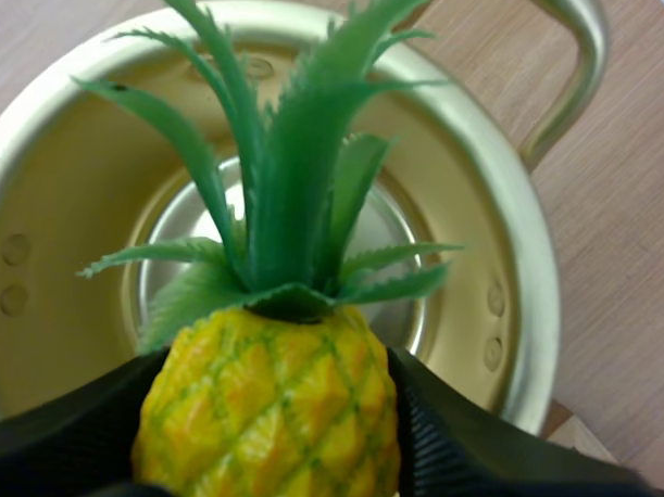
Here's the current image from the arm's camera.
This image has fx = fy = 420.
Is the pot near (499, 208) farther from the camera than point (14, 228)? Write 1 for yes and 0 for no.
0
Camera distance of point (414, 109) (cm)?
10.9 centimeters.
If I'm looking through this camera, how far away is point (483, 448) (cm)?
6.4 centimeters.
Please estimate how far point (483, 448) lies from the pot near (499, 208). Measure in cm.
5.9 centimeters.
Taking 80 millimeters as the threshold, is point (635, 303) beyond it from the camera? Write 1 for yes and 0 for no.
1
